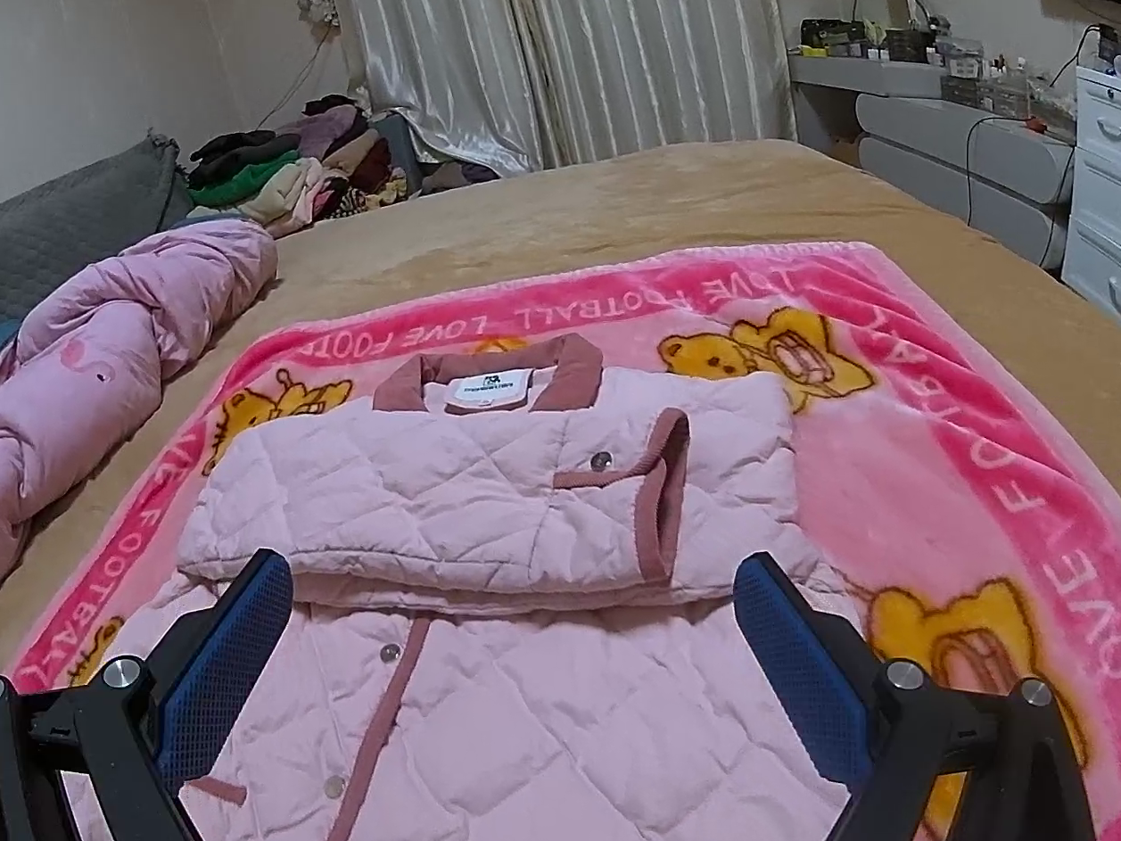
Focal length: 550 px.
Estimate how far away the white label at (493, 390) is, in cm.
58.4
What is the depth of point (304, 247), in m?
1.582
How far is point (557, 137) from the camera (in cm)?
248.0
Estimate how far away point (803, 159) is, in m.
1.182
